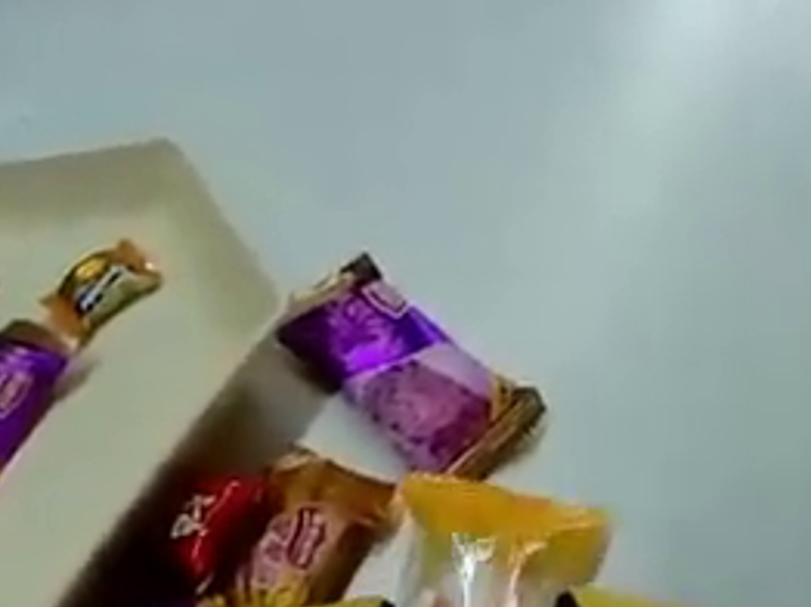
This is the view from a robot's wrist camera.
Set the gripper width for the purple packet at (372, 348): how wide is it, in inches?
1.2 inches
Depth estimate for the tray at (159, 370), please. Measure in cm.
19.3 centimetres
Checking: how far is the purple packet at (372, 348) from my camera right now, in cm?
18.8 centimetres
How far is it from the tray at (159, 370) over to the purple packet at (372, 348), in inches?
2.8 inches
